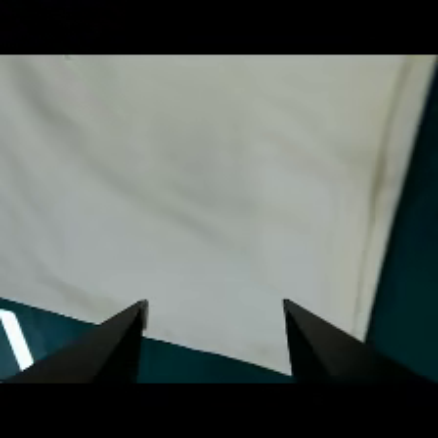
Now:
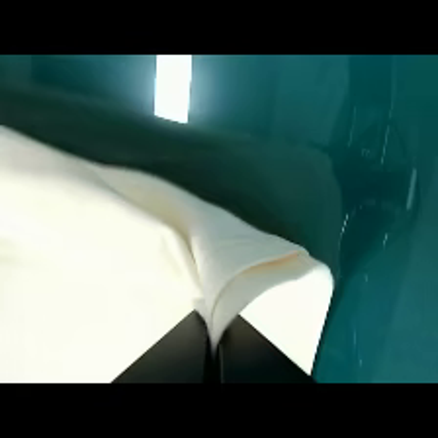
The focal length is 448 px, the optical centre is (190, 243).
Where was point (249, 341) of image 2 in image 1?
on the gripper
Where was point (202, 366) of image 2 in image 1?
on the gripper
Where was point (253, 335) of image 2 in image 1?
on the gripper
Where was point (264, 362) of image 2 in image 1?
on the gripper
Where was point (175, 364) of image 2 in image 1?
on the gripper
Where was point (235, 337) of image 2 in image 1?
on the gripper
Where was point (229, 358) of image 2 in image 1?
on the gripper
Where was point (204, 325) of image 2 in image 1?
on the gripper
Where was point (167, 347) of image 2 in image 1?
on the gripper
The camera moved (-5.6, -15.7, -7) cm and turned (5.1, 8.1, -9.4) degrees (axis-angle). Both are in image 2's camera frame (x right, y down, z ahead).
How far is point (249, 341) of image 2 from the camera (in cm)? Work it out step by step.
Match in image 1: it moves with the camera, so can't triangulate
Depth ≈ 12.7 cm
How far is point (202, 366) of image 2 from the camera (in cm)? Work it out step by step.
Match in image 1: it moves with the camera, so can't triangulate
Depth ≈ 11.5 cm
